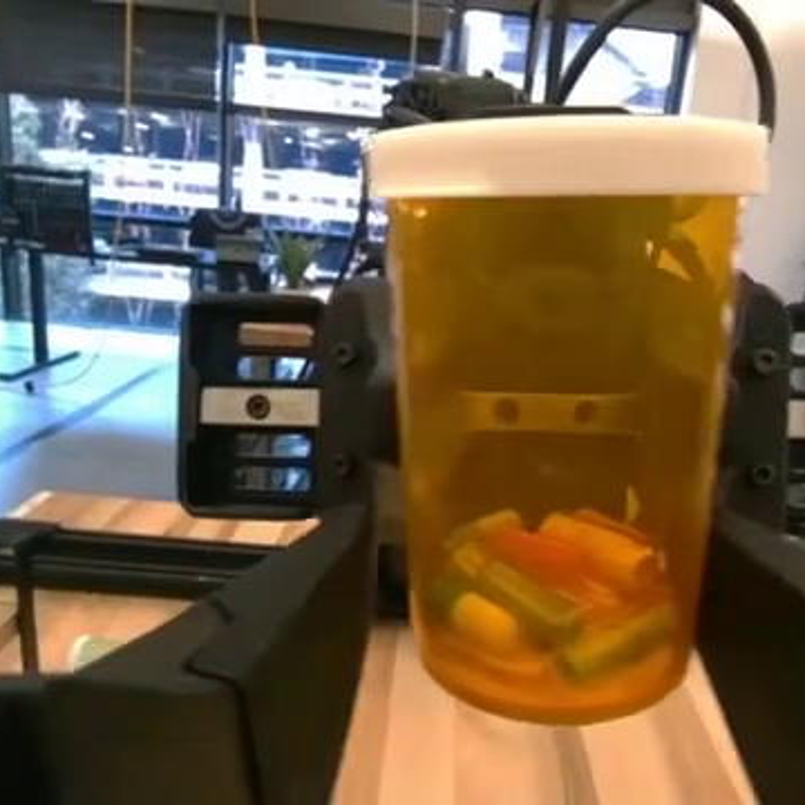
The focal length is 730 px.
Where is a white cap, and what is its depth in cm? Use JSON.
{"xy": [551, 155], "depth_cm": 6.9}
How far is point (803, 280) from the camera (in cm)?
452.6
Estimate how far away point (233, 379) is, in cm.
18.4
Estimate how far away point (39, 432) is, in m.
3.161
